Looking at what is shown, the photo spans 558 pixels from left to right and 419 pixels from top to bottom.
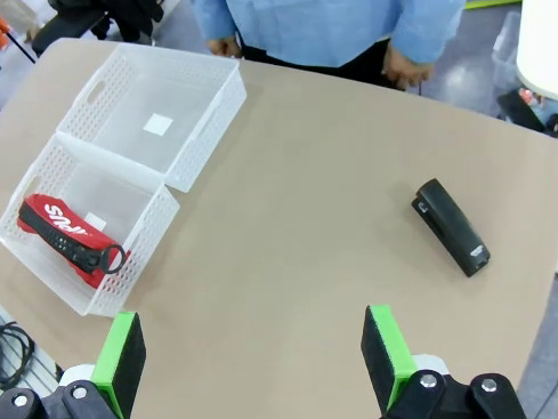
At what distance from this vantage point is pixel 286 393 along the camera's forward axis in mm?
455

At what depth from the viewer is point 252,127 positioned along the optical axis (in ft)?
2.058

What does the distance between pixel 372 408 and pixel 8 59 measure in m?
3.479

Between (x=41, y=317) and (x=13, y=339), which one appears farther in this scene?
(x=13, y=339)

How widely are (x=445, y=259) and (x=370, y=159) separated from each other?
169mm

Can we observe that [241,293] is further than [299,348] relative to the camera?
Yes

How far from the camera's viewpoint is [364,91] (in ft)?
1.964

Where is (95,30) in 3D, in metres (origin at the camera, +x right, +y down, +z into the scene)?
(-1.189, -1.178, 2.354)

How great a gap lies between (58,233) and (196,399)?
29.0 centimetres

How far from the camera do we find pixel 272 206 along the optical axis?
0.563 meters

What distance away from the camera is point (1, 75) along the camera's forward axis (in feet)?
8.498

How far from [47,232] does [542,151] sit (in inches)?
27.47

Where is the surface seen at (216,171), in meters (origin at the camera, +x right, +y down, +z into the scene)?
(-0.093, -0.056, 0.613)

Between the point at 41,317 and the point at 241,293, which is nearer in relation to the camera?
the point at 241,293

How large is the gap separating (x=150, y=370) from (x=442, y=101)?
1.537 metres

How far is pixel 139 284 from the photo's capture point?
567mm

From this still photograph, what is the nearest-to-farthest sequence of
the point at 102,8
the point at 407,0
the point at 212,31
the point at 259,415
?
the point at 259,415
the point at 407,0
the point at 212,31
the point at 102,8

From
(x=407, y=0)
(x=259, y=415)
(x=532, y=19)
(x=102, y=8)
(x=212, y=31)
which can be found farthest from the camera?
(x=102, y=8)

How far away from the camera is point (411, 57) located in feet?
1.893

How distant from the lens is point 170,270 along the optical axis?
56.4cm

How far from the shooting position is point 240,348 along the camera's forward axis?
493 millimetres

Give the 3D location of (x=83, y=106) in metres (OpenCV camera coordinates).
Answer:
(-0.355, -0.188, 0.684)

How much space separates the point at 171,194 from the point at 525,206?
1.560ft
